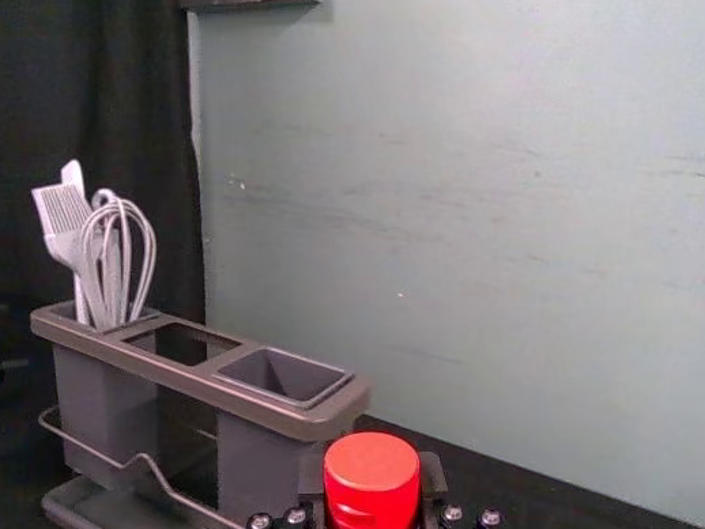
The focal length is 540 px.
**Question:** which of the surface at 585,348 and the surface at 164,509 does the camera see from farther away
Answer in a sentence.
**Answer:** The farther one is the surface at 585,348.

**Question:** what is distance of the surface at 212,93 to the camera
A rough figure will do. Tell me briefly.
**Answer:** Looks like 0.95 m.

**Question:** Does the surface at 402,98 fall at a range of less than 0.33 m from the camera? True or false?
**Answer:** False

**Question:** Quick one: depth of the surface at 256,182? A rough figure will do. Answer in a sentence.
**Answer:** That's 0.95 m.

